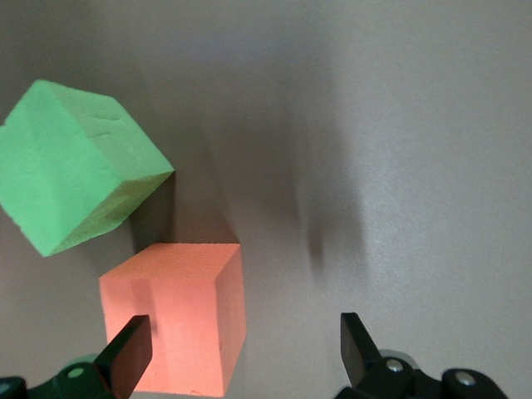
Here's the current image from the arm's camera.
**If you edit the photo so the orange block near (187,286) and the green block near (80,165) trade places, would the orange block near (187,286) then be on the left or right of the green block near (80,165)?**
Left

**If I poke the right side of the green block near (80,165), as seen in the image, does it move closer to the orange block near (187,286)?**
No

